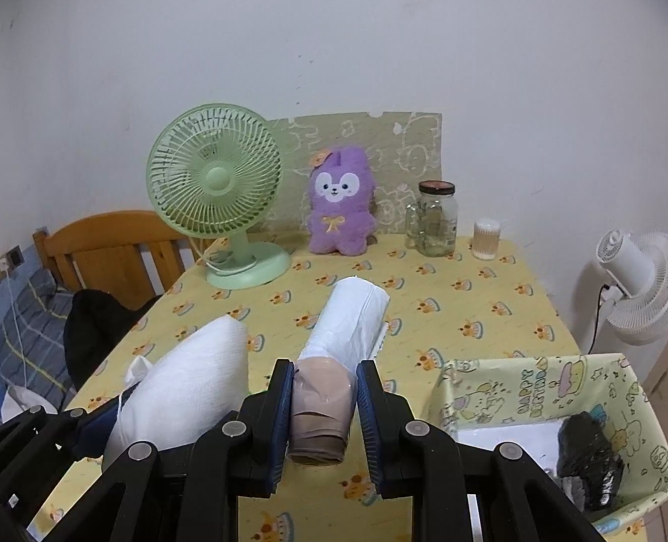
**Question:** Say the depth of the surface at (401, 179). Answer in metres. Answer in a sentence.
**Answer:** Looking through the camera, the surface at (401, 179) is about 0.653 metres away.

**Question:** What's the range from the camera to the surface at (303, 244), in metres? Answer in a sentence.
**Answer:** From where the picture was taken, the surface at (303, 244) is about 0.688 metres away.

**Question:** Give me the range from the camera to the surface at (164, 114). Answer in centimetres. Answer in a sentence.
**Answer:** The camera sees the surface at (164, 114) at a depth of 63.6 centimetres.

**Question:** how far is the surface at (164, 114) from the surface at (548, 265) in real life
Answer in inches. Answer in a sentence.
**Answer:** As the crow flies, the surface at (548, 265) to the surface at (164, 114) is 41.8 inches.

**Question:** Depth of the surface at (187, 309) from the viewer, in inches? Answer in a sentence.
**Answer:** The surface at (187, 309) is at a depth of 19.6 inches.

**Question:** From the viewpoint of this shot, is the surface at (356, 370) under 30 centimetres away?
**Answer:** Yes

